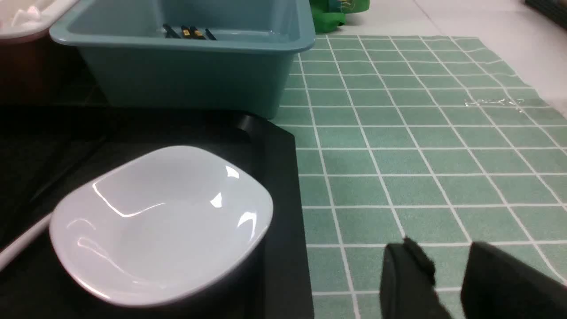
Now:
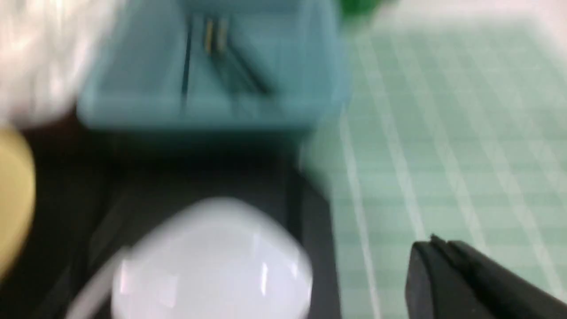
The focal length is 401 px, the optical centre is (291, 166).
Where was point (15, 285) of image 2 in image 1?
out of view
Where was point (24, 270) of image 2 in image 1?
out of view
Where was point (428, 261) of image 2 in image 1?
on the gripper
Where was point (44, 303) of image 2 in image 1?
out of view
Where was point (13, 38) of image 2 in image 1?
out of view
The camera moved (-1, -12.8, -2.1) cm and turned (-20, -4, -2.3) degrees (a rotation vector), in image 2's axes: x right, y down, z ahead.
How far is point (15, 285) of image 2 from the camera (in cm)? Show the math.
Same point in image 1: out of view, so can't triangulate
Depth ≈ 28.9 cm
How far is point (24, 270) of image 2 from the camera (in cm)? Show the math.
Same point in image 1: out of view, so can't triangulate
Depth ≈ 29.5 cm
